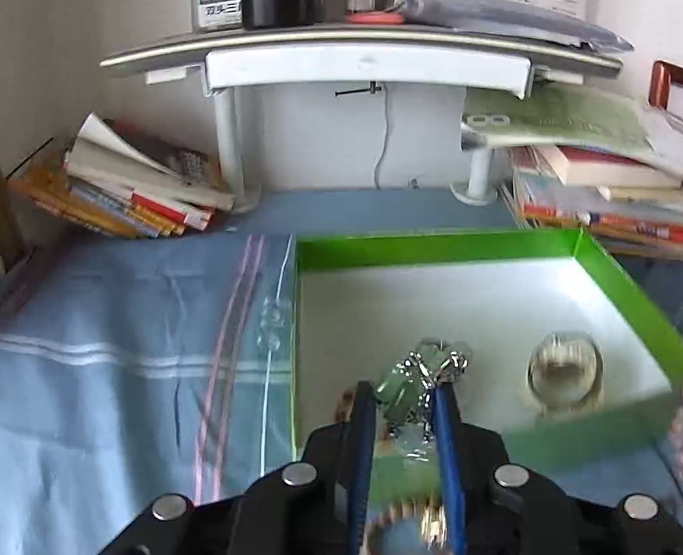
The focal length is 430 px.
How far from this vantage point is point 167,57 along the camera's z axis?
0.28 m

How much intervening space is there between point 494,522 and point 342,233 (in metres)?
0.47

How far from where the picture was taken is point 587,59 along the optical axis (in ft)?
0.92

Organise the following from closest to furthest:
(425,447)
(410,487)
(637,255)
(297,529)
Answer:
(297,529) < (425,447) < (410,487) < (637,255)

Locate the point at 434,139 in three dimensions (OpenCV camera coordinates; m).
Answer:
(0.137, -0.209, 0.608)

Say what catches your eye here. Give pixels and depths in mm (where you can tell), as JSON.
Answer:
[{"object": "silver-green ornament", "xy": [420, 376], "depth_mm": 134}, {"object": "green box", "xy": [630, 290], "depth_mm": 296}, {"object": "clear glass bangle", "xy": [565, 369]}, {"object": "brown bead bracelet", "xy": [410, 540]}, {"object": "shelf", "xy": [360, 49], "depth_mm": 275}]

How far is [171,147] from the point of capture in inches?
21.99

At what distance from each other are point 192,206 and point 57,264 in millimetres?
210

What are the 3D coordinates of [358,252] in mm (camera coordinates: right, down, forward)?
(15, -22, 364)

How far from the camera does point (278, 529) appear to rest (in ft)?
0.21

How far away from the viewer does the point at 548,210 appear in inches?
16.36

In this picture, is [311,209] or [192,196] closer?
[192,196]

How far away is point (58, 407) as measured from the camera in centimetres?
29.8

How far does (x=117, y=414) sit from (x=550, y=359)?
334mm

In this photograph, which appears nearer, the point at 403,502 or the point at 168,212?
the point at 403,502

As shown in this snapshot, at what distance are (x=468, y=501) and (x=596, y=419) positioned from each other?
176 millimetres

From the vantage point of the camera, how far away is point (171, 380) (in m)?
0.33

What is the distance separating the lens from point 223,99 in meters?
0.49
